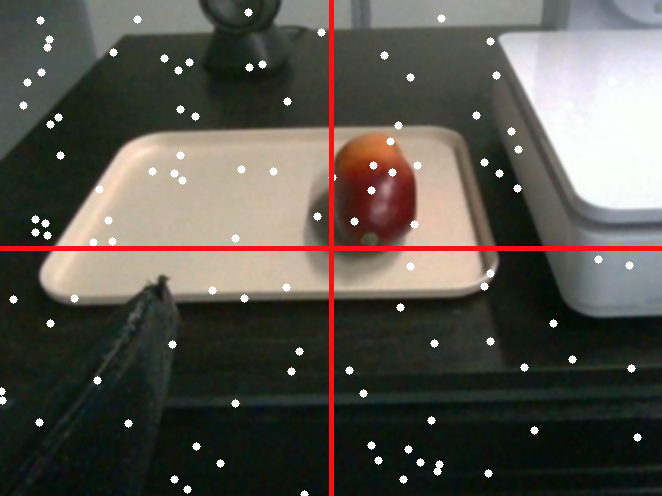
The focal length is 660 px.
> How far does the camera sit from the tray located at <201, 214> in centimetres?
Roughly 49.8 centimetres.
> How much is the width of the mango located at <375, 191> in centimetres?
Roughly 5.7 centimetres.
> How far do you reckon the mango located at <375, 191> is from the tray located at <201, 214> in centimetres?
Roughly 15.0 centimetres.
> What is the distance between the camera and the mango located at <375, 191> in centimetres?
Roughly 43.1 centimetres.
